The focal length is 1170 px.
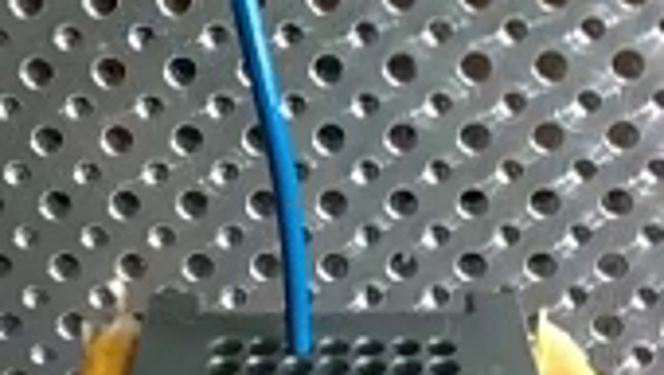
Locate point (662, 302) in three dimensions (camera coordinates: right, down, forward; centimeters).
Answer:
(9.6, 3.4, 34.3)

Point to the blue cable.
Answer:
[244, 29]

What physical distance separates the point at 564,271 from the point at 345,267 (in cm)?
6.4

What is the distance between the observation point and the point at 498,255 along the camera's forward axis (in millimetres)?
339

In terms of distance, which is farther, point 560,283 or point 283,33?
point 560,283

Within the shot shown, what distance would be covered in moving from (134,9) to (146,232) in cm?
6.6

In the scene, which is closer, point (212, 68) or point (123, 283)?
point (212, 68)

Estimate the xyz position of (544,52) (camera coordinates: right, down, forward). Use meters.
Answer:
(0.057, -0.036, 0.314)

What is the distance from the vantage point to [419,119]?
1.063ft

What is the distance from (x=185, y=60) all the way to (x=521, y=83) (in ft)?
0.303

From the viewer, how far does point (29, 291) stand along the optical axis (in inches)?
13.85

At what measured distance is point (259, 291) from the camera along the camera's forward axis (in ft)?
1.140

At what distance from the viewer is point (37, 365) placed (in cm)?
36.1

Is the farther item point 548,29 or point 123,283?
point 123,283

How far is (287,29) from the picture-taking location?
31.9 centimetres

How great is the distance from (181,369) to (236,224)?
0.225m

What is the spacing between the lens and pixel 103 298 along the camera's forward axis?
13.92 inches

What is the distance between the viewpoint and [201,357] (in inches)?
4.58
